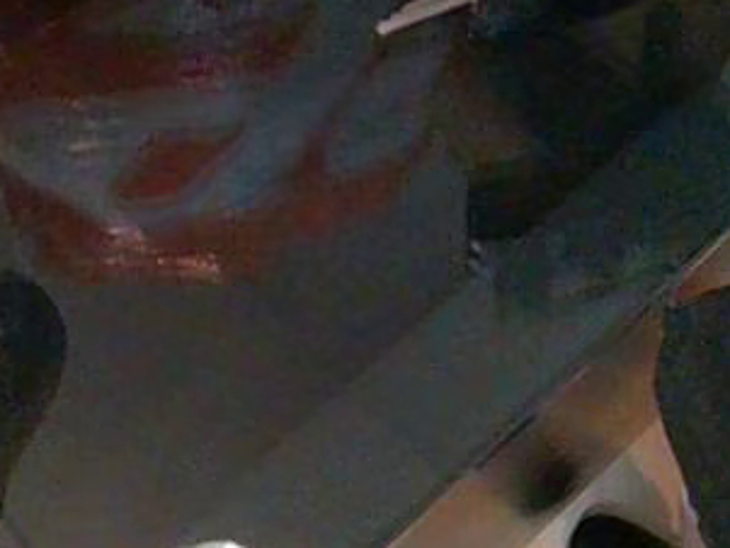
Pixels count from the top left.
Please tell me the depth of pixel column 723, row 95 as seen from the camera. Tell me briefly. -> I'd estimate 27.0 cm.
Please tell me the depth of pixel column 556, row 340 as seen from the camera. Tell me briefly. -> I'd estimate 24.3 cm.
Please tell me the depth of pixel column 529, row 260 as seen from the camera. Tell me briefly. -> I'd estimate 25.3 cm.
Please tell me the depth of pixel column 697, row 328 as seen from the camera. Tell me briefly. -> I'd estimate 9.5 cm.
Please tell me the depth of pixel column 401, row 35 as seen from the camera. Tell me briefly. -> I'd estimate 29.0 cm.
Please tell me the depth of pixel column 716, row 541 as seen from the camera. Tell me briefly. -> I'd estimate 9.3 cm.
